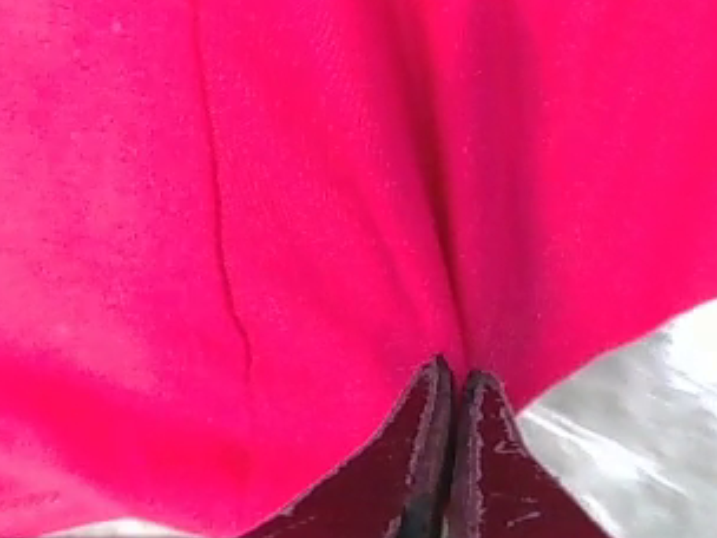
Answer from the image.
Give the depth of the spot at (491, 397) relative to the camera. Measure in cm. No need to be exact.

~13cm.

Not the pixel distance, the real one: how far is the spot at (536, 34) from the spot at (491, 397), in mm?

~65mm.

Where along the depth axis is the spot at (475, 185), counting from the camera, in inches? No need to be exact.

~6in.

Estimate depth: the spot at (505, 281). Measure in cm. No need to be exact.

~17cm.

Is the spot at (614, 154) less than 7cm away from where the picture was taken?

Nope.

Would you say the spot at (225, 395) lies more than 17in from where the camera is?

Nope.

